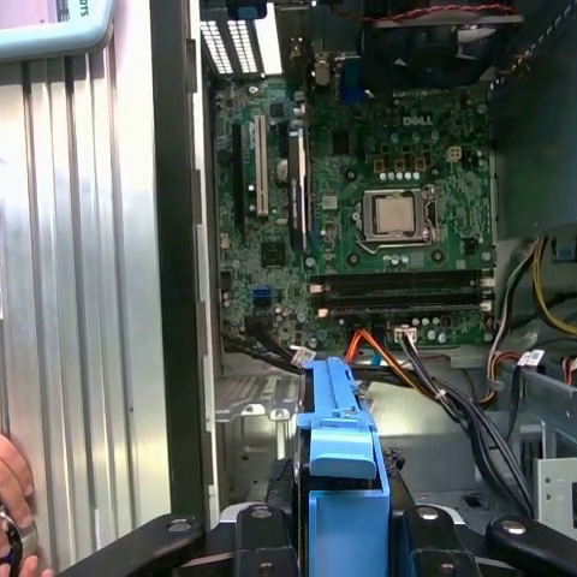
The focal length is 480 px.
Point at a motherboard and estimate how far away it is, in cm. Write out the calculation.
Pixel: (356, 221)
Edges: (218, 216), (490, 209)
Apparent span = sqrt((490 - 218)^2 + (216 - 209)^2) = 272 px
Real span: about 24.1 cm
Depth = focal length * real span / apparent span = 480 * 24.1 / 272 = 42.5 cm
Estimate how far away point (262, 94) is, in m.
0.420
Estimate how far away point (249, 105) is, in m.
0.420
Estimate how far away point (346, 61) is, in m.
0.388
